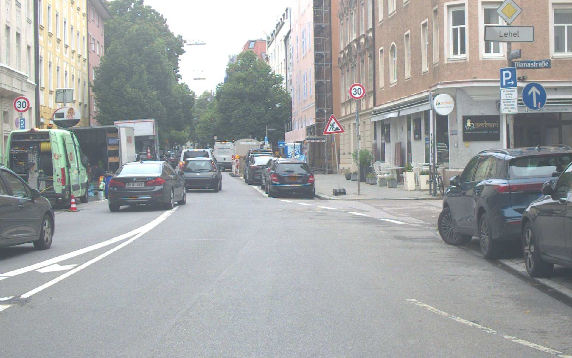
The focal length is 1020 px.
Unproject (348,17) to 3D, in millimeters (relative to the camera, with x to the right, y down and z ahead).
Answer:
(4343, -10531, 68522)

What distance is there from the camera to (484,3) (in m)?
36.6

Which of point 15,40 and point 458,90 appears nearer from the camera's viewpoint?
point 458,90

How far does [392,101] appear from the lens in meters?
52.6

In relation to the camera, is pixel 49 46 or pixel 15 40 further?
pixel 49 46

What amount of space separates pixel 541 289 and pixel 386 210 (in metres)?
16.3

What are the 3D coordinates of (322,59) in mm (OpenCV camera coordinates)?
(2774, -8401, 74605)

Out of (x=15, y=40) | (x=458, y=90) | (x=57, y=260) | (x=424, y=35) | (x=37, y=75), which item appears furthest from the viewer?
(x=37, y=75)

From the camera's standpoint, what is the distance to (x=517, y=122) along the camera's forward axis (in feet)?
123

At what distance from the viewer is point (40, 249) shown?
55.4ft

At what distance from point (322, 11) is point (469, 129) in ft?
125

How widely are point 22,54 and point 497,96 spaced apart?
25.4 meters

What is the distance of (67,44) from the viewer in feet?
233

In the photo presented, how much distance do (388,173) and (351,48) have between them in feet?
62.4

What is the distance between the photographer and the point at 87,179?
117ft

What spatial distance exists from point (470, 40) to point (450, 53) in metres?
0.86

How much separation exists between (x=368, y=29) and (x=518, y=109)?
2462cm

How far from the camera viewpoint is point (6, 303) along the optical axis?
426 inches

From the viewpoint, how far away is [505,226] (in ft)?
48.0

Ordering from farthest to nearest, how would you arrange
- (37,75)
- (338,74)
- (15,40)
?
(338,74) → (37,75) → (15,40)

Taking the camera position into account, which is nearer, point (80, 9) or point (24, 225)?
point (24, 225)

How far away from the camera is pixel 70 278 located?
13.1 metres

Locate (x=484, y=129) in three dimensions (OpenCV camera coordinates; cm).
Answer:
(730, -165, 3709)
